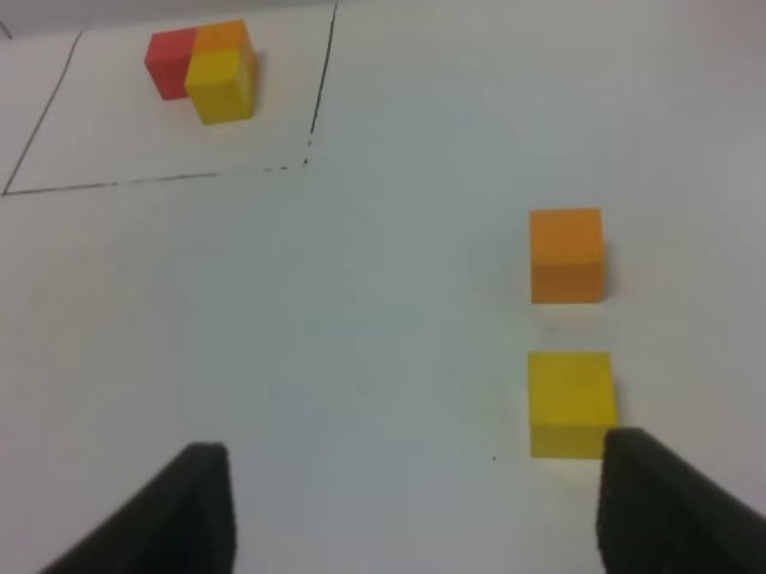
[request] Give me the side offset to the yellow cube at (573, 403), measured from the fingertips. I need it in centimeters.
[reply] That's 9.4 centimeters right.
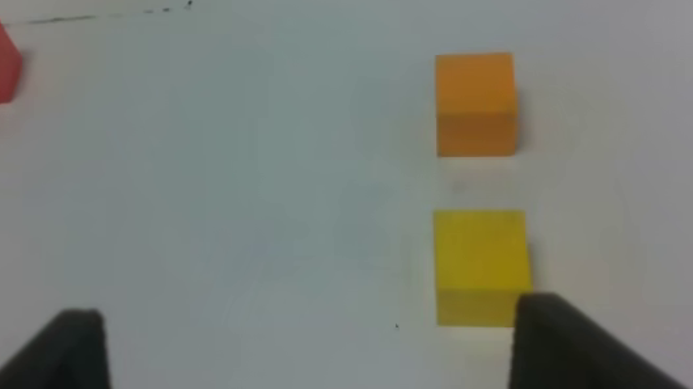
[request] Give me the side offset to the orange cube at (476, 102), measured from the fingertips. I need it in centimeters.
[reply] That's 10.8 centimeters right.
